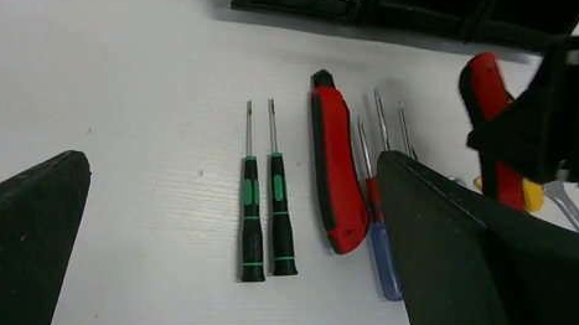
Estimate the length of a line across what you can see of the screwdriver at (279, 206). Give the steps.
Actual size: about 14.4 cm
Endpoints: (270, 99), (285, 275)
Size in pixels = sqrt((285 - 270)^2 + (275 - 99)^2) = 177 px
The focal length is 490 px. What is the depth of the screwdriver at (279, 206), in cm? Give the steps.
Distance from the camera = focal length * actual size / size in pixels = 490 * 14.4 / 177 = 39.9 cm
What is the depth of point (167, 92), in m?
0.392
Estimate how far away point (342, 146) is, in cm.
40.9
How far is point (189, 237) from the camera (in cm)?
36.7
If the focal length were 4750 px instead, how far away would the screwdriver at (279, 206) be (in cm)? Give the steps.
Distance from the camera = focal length * actual size / size in pixels = 4750 * 14.4 / 177 = 386.4 cm
